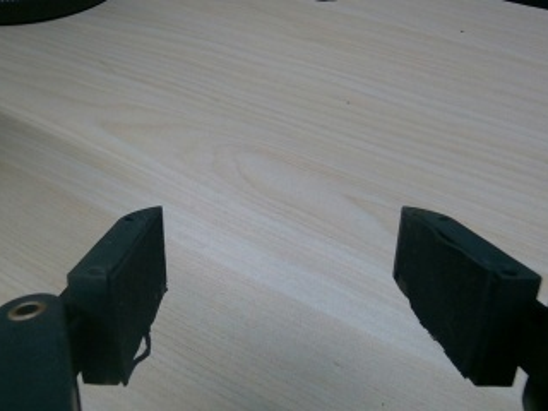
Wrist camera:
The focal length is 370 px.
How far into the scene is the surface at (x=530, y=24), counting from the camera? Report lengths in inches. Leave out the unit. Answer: 14.6
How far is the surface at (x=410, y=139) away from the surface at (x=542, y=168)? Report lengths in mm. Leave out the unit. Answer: 80
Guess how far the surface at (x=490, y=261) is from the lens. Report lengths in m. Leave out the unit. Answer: 0.074
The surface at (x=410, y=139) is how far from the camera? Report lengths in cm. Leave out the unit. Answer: 24.6
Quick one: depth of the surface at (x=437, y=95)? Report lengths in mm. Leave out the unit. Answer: 281
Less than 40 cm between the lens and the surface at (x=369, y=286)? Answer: yes
